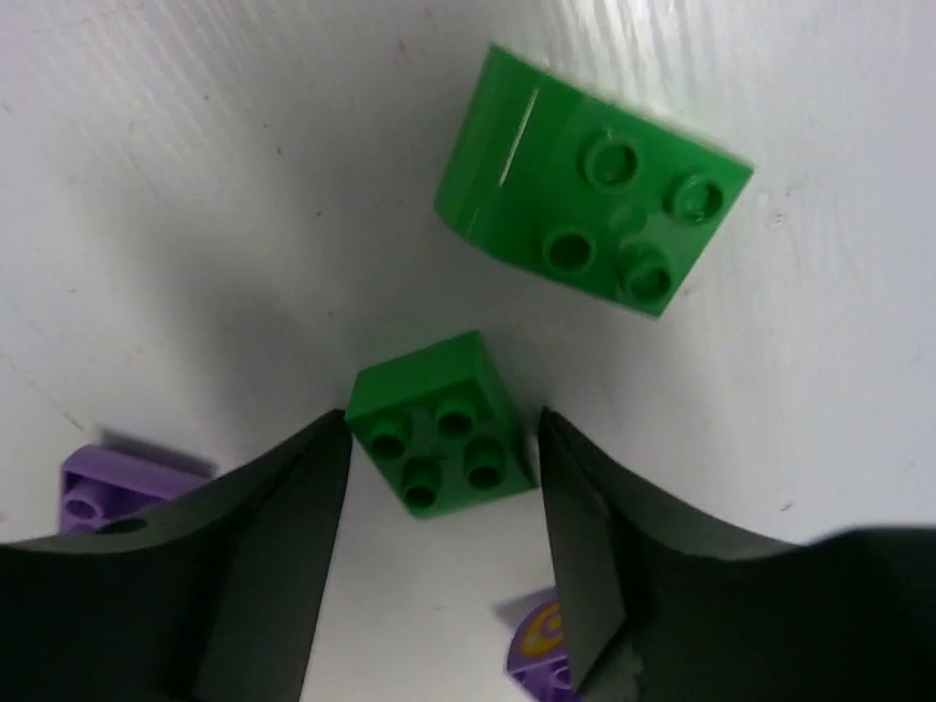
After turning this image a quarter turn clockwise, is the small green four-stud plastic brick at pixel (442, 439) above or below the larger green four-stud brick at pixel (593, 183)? above
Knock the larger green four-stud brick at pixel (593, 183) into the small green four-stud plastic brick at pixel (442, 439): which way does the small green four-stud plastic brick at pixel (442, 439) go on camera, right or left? left
